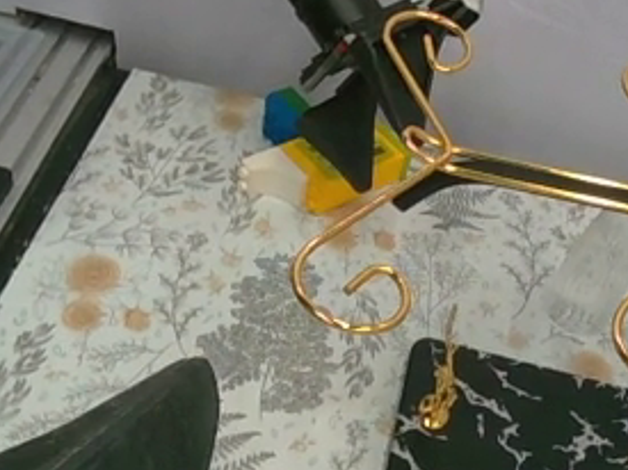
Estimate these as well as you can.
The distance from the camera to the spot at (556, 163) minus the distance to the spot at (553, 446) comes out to 28.5 centimeters.
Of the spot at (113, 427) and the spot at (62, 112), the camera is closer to the spot at (113, 427).
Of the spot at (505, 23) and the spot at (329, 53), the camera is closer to the spot at (329, 53).
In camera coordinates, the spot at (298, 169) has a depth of 79.6 centimeters.
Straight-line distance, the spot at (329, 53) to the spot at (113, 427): 54.8 centimeters.
